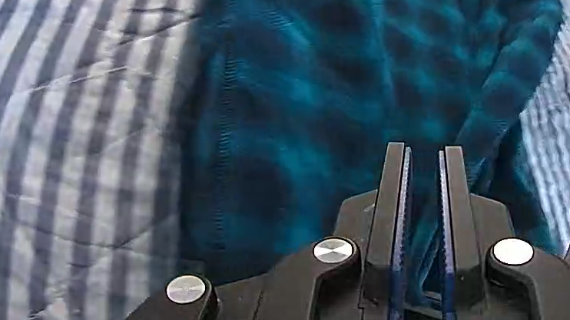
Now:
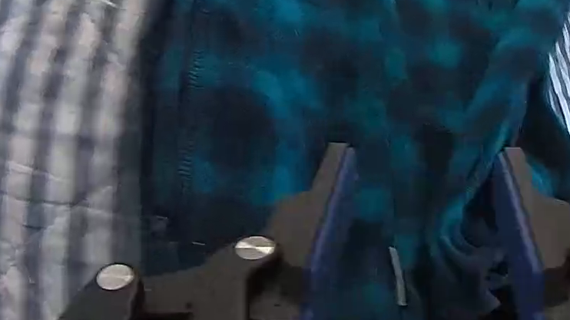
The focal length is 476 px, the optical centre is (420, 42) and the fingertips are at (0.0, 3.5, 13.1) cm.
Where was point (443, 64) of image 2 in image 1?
[430, 139]
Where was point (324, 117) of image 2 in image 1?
[334, 187]
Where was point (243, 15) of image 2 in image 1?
[263, 93]
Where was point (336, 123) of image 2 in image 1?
[342, 191]
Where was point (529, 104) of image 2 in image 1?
[496, 175]
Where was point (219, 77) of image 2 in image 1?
[245, 147]
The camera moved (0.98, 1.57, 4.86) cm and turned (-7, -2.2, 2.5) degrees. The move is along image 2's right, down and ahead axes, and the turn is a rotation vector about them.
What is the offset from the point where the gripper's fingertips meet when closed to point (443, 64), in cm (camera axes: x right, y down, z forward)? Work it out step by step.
Match in image 1: (430, 139)
Lens distortion: too large to triangulate
Depth ≈ 34.0 cm
Right of the camera = (x − centre x) × depth ÷ focal length = (443 − 420) × 34.0 ÷ 476 = 1.6 cm
Down from the camera = (y − centre y) × depth ÷ focal length = (64 − 42) × 34.0 ÷ 476 = 1.6 cm
Offset = (right, down, depth) − fingertips = (1.6, 1.6, 34.0) − (0.0, 3.5, 13.1) = (1.6, -1.9, 20.9) cm
Would the fingertips close on that exact spot? no
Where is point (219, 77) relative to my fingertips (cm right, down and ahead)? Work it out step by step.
Match in image 1: (245, 147)
Lens distortion: large, but it has little effect on this depth
With the camera's turn undone = (245, 147) rotated by (7, 2.2, -2.5) degrees = (272, 93)
Shift in x = 272 − 219 = 53 px
Pixels from centre = 272 − 420 = -148 px
Depth = (focal length × move right − pixels from centre × move ahead) ÷ shift = (476 × 0.98 − (-148) × 4.86) ÷ 53 = (466.48 − (-719.28)) ÷ 53 = 1185.76 ÷ 53 = 22.4 cm
Right of the camera ≈ -10.1 cm
Down from the camera ≈ 1.8 cm
Offset = (right, down, depth) − fingertips = (-10.1, 1.8, 22.4) − (0.0, 3.5, 13.1) = (-10.1, -1.7, 9.3) cm
Would the fingertips close on that exact spot? no
